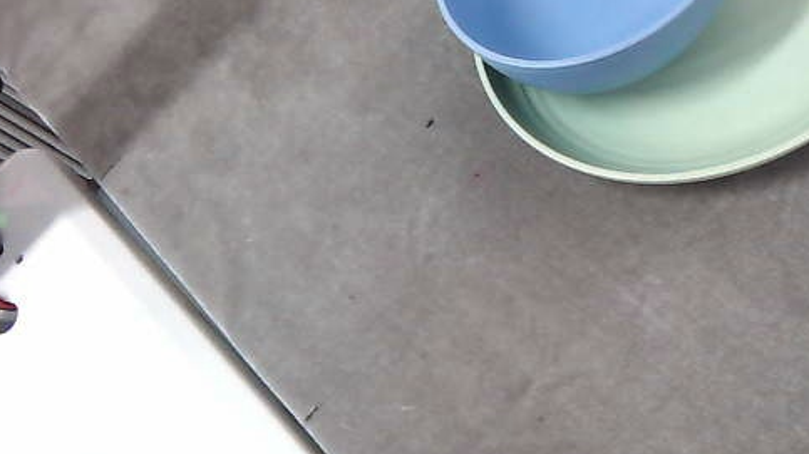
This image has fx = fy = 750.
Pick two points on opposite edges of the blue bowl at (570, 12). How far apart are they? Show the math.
Physical span ≈ 11.2 cm
Edge pixels: (443, 13), (712, 13)
Span in the image = 712 − 443 = 269 px
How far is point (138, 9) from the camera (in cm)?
49.8
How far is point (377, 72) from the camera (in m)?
0.411
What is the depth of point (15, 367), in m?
0.438
